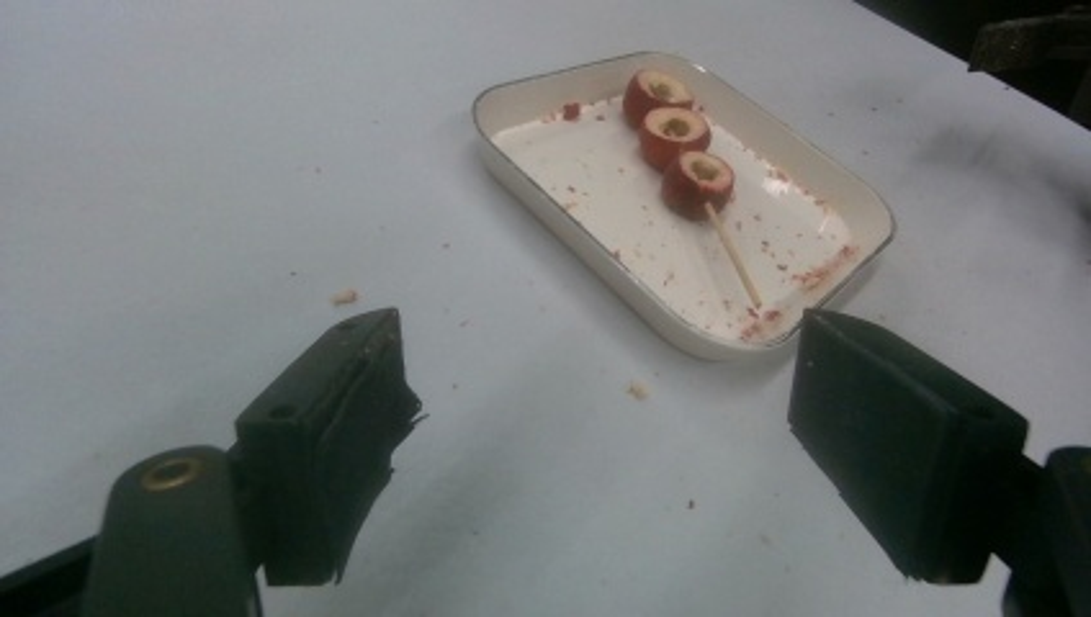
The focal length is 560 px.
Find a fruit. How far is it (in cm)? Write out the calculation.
Pixel: (675, 132)
Opposite edges: (641, 148), (701, 118)
Apparent size = √((701 - 641)² + (148 - 118)²) = 67 px
Physical size ≈ 2.9 cm
Depth = focal length × physical size / apparent size = 560 × 2.9 / 67 = 24.2 cm
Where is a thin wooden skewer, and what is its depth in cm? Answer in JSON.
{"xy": [711, 212], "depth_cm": 21.9}
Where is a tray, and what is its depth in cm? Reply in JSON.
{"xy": [809, 219], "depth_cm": 25.5}
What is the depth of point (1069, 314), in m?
0.27
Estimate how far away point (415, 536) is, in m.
0.13
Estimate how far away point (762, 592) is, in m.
0.14
